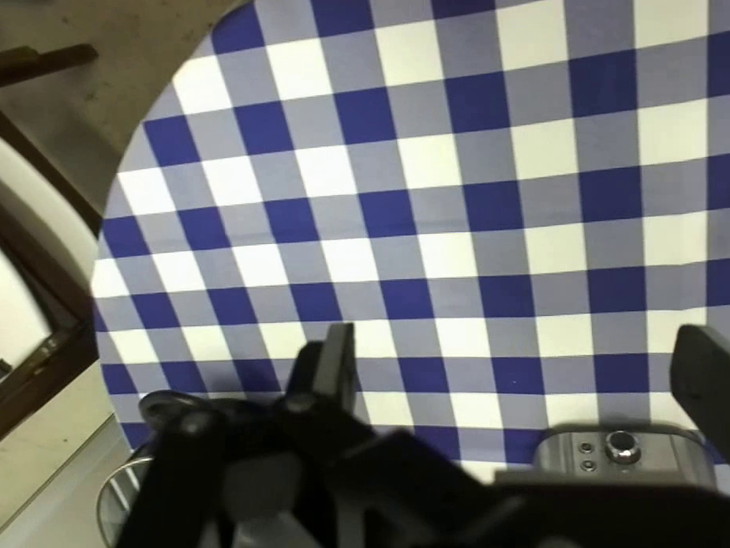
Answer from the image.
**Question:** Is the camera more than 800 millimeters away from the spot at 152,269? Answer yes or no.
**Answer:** no

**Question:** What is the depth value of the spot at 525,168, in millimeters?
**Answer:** 442 millimeters

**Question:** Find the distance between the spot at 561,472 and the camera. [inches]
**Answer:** 18.5 inches

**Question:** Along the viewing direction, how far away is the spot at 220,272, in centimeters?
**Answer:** 56.2 centimeters

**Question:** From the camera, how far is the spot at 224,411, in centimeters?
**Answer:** 57.7 centimeters

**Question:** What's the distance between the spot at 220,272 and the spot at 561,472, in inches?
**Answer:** 14.0 inches

